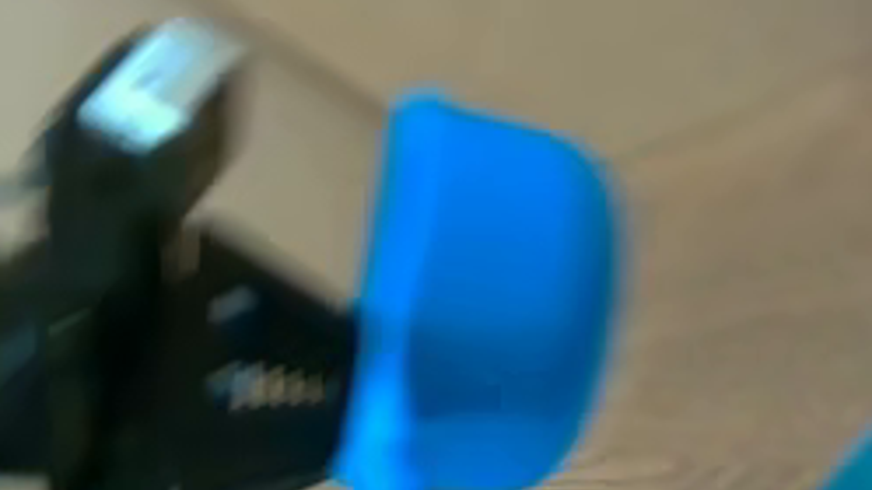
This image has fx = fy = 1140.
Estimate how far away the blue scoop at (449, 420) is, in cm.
23.0
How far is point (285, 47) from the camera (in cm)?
90.0
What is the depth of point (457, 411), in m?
0.223
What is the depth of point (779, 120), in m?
0.679
